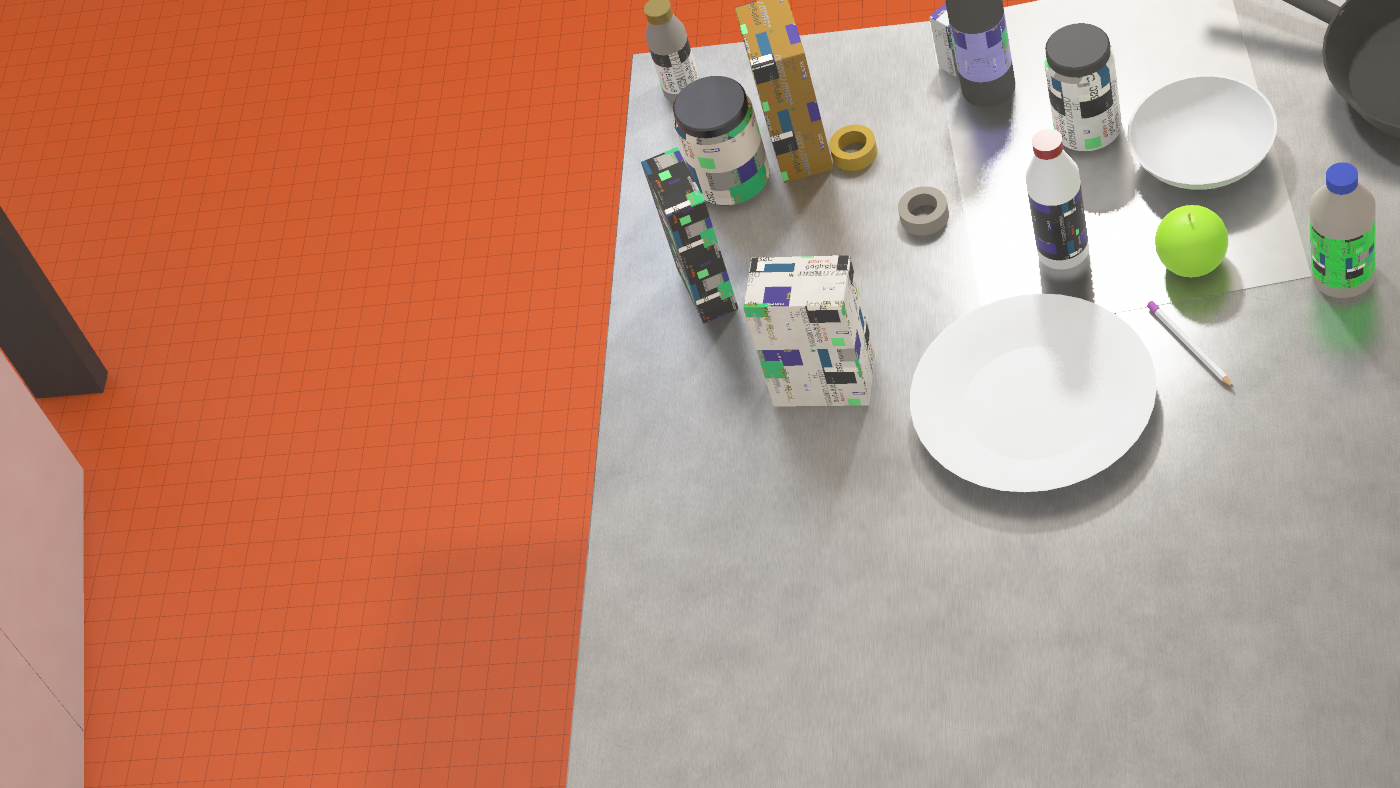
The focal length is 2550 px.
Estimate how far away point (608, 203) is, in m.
3.83
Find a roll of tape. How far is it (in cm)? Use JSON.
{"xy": [929, 220], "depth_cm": 270.4}
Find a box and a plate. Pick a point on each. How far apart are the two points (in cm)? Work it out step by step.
Box: pixel (784, 88), depth ≈ 269.1 cm
Plate: pixel (1033, 392), depth ≈ 256.1 cm
Gap in the image plane ≈ 40.4 cm
Depth gap = 269.1 - 256.1 = 13.0 cm
Distance = sqrt(gap in the image plane^2 + depth gap^2) = sqrt(40.4^2 + 13.0^2) = 42.4 cm
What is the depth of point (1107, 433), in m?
2.51
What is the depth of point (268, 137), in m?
4.07
